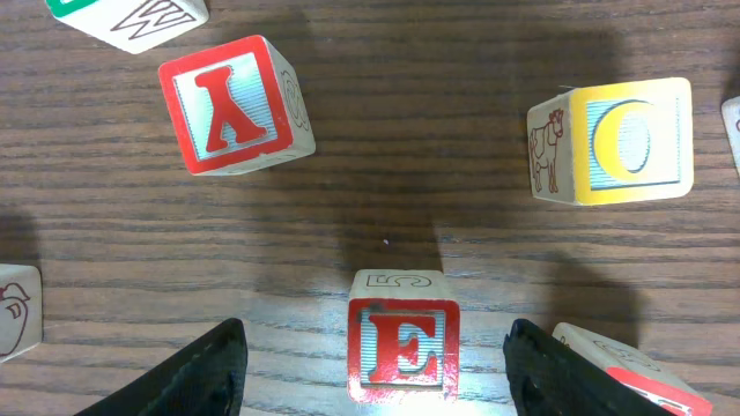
To set a cup at the far left of the pair in the image, next to which object should it go, the red-framed cube at (x=231, y=104) or the yellow-framed cube at (x=624, y=141)?
Answer:
the red-framed cube
Suppose someone at the camera is told the red-framed cube at (x=231, y=104) is rightward of the yellow-framed cube at (x=624, y=141). Were they told the truth?
Answer:
no
